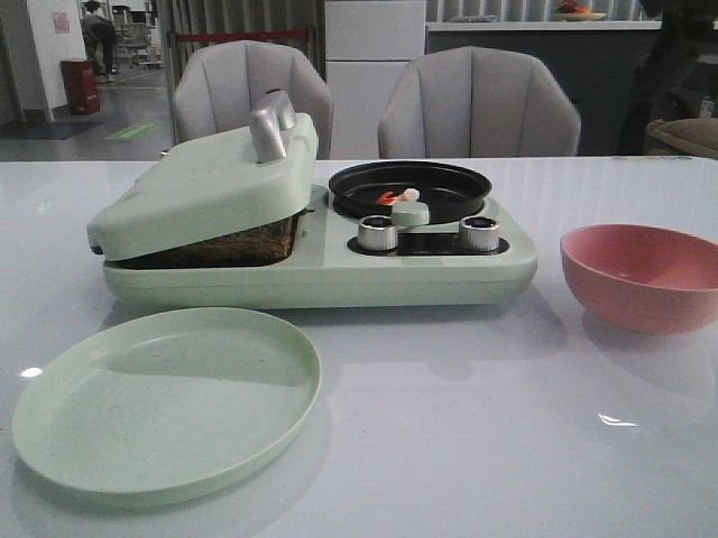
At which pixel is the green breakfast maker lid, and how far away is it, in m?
(219, 188), 0.406 m
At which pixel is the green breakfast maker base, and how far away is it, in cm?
(328, 268), 42.7 cm
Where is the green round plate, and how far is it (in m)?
(177, 406), 0.353 m
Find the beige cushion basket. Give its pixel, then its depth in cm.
(684, 136), 160.5 cm
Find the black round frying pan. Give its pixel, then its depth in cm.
(452, 193), 61.2 cm
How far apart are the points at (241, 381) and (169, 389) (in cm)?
4.7
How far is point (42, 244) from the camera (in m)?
0.629
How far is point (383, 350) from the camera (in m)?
0.430
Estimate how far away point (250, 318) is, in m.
0.429
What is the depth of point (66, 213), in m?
0.727
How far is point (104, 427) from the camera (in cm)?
33.5
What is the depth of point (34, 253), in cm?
60.6
